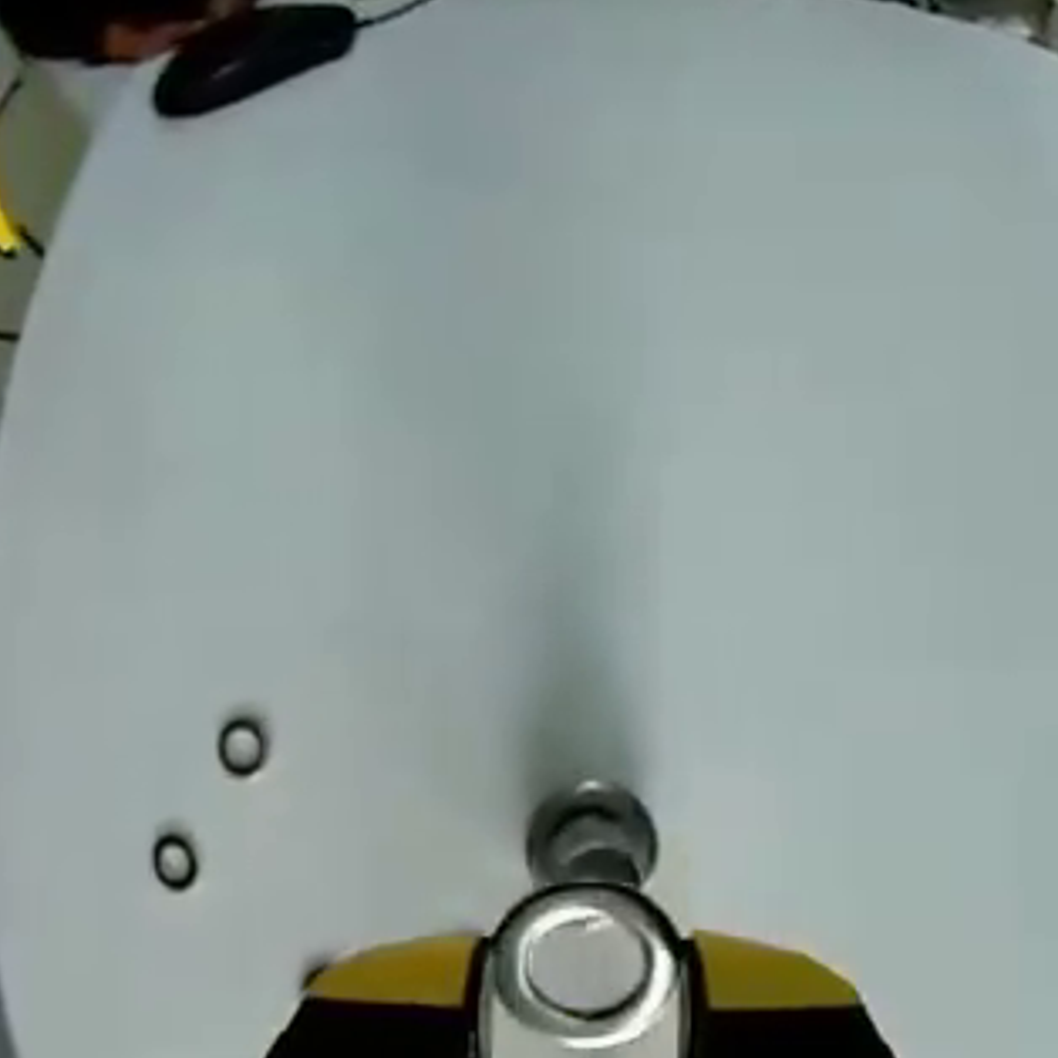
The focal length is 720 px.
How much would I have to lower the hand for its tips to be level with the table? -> 2.8 inches
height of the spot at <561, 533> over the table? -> 0.0 inches
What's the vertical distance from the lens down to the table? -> 8.1 inches
